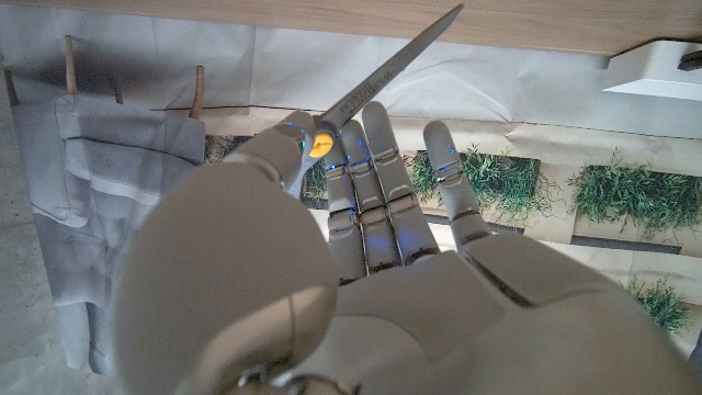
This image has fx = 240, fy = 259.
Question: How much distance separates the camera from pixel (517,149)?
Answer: 43.3 cm

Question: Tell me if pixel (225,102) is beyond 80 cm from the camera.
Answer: No

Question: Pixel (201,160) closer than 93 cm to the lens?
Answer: Yes

